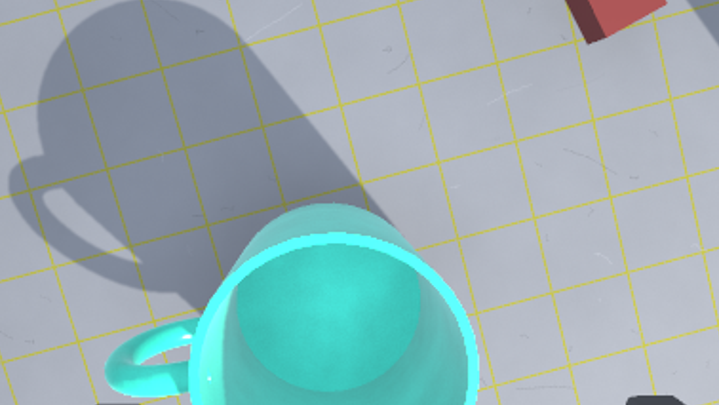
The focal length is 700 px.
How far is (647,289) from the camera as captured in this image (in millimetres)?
308

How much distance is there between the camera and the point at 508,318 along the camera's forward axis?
305 millimetres

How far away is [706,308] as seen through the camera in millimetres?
310

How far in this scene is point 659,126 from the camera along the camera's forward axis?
0.991ft

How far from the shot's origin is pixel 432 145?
297 mm

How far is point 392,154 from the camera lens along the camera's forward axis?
0.971 feet

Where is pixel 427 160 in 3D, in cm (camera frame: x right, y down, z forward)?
(2.9, -1.8, 29.7)

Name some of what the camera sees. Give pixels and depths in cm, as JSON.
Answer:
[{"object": "mug", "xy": [320, 364], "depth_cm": 29.8}]

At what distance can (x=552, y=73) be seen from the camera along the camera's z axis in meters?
0.297

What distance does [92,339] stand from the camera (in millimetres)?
295
